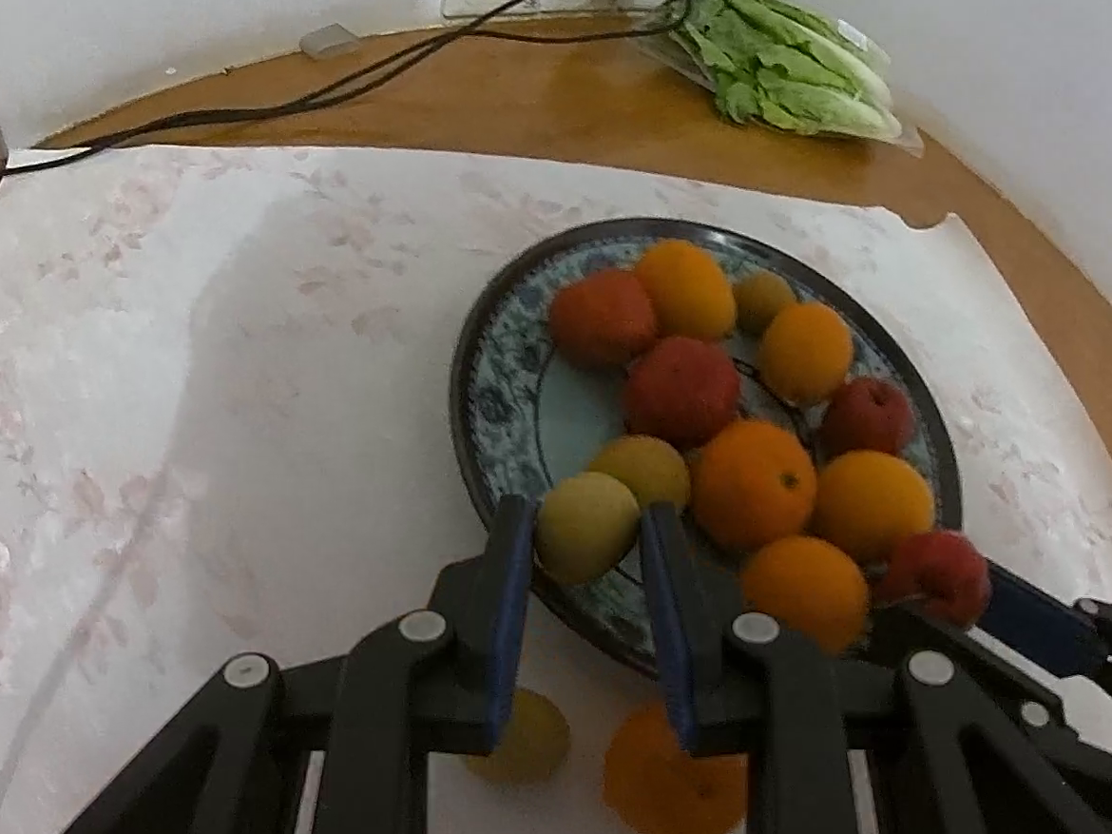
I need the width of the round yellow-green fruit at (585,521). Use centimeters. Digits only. 2.5
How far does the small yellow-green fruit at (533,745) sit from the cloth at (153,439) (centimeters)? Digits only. 13.4
